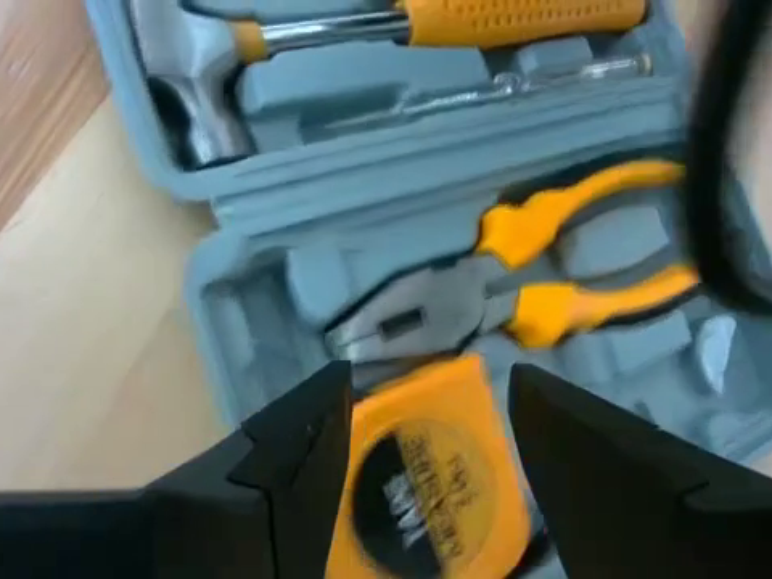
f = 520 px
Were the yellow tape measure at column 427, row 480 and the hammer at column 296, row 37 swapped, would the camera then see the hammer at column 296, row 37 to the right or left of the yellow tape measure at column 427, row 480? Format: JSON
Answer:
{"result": "right"}
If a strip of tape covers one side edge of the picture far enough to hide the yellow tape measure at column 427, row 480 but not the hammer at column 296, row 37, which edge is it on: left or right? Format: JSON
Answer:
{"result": "right"}
